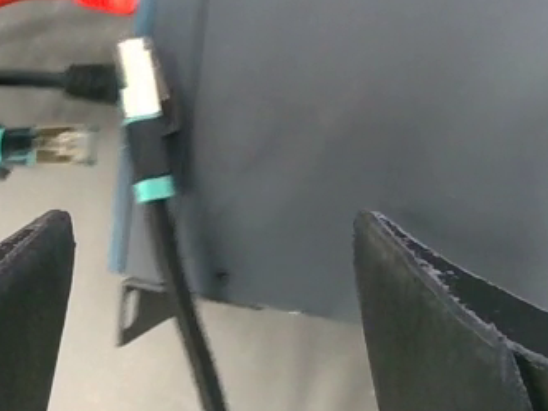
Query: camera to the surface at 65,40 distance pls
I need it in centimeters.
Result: 23.3
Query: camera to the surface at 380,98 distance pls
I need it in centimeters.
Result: 15.8
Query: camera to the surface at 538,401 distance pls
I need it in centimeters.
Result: 6.7
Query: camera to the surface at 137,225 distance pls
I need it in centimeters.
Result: 18.0
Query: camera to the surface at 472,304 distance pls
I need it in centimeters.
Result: 9.6
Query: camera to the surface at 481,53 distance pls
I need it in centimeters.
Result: 15.1
